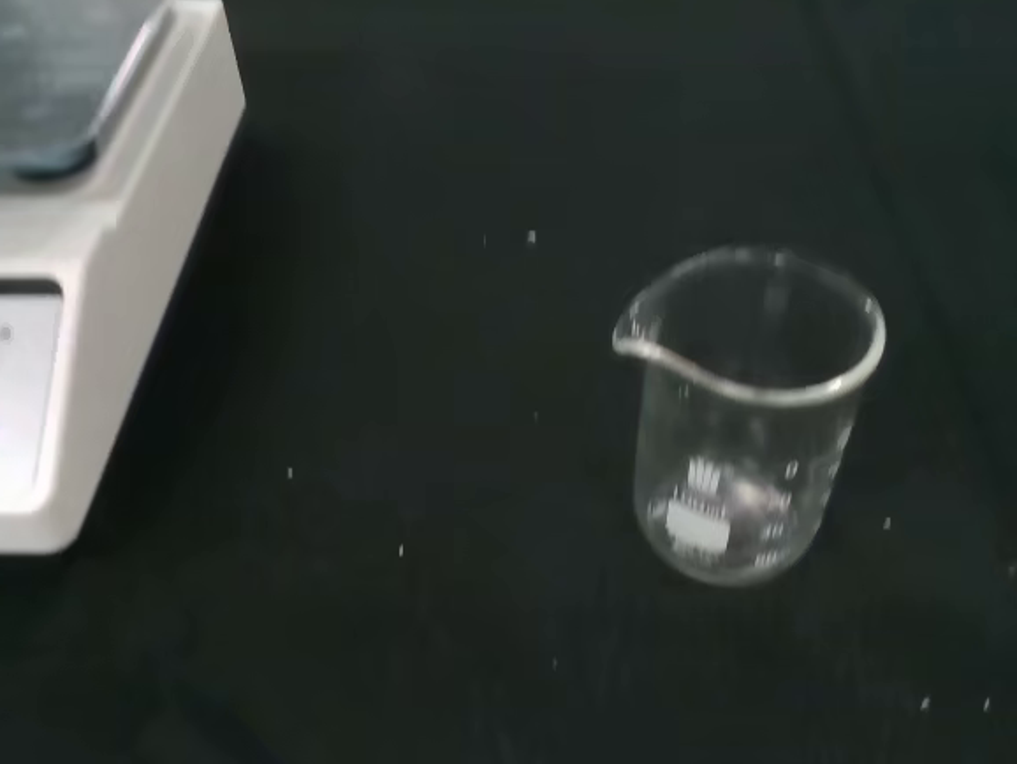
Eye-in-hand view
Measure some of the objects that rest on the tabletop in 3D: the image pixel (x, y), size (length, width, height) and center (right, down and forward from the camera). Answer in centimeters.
1. clear glass beaker: [759, 359]; [5.2, 4.9, 7.6]; [5.9, 1.1, 27.7] cm

